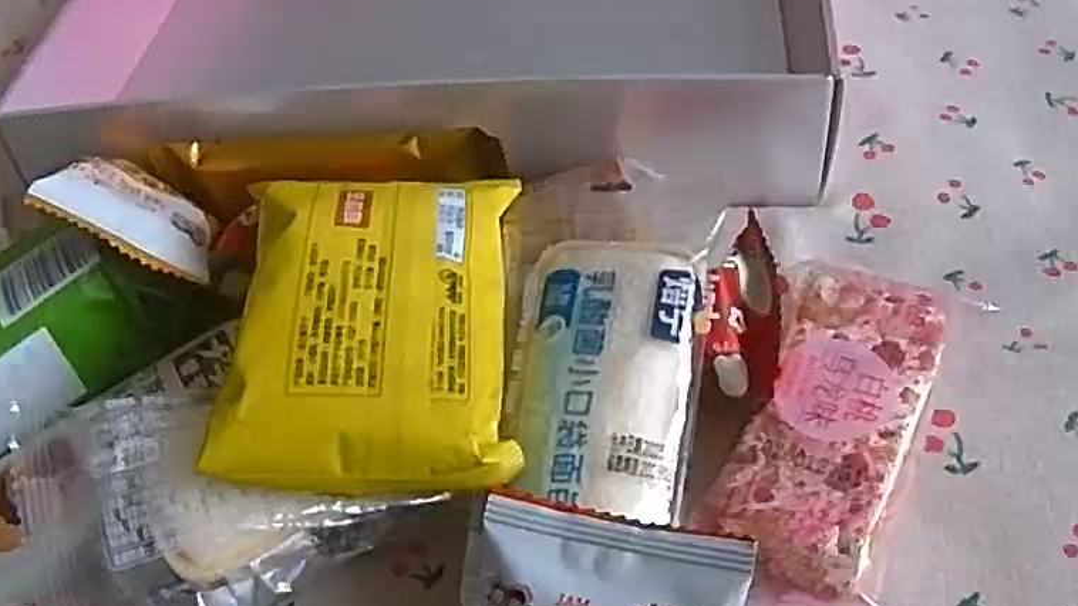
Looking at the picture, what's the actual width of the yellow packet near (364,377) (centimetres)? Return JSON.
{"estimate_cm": 5}
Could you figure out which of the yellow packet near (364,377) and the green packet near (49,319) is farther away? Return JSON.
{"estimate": "green packet"}
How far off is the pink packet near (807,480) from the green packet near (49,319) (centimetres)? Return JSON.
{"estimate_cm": 19}
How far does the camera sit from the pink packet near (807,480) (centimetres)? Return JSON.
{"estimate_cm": 22}
